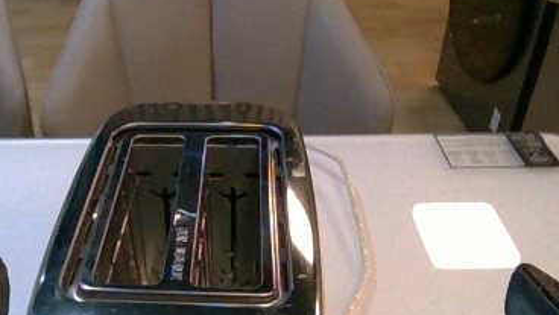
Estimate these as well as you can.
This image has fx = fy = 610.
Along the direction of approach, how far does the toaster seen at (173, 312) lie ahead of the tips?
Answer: 0.139 metres.
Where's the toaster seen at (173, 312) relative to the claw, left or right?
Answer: Left.
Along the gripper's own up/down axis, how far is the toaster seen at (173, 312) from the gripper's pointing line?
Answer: Down: 0.149 metres.
